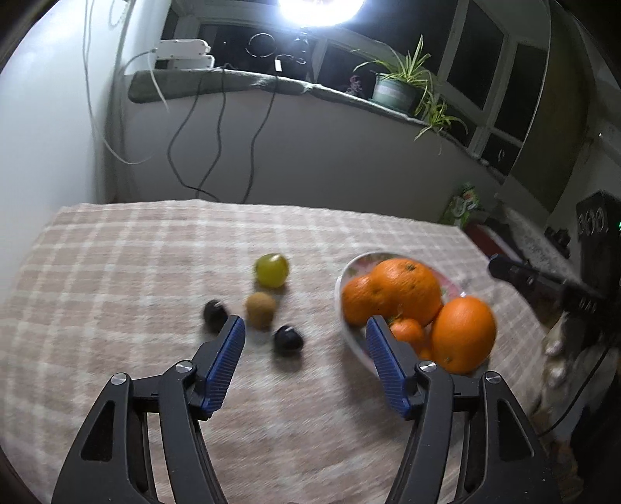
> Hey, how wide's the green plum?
Around 3.1 cm
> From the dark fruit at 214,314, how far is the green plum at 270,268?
Around 6.8 cm
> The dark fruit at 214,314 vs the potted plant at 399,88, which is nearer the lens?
The dark fruit
